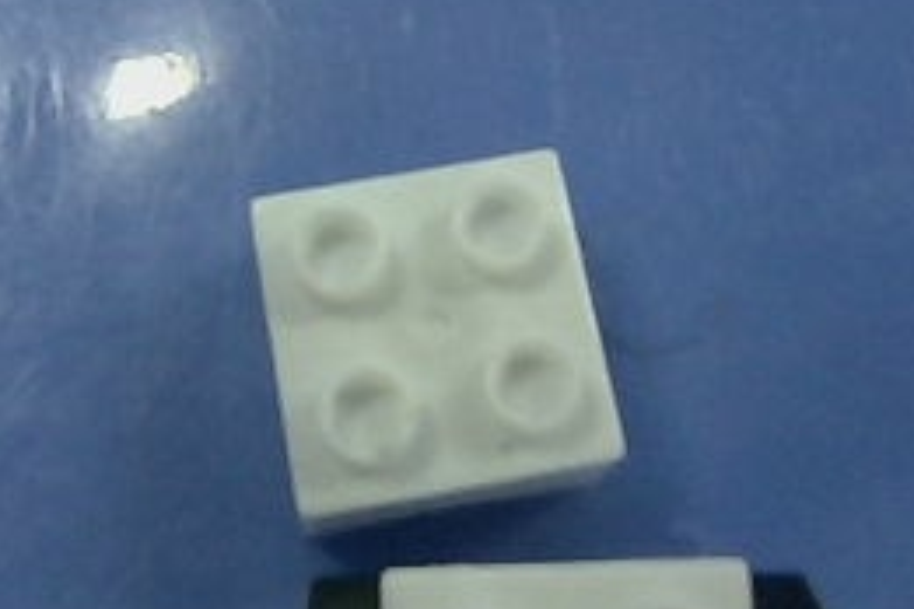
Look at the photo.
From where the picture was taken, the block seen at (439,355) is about 0.158 m away.
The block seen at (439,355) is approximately 0.032 m in width.
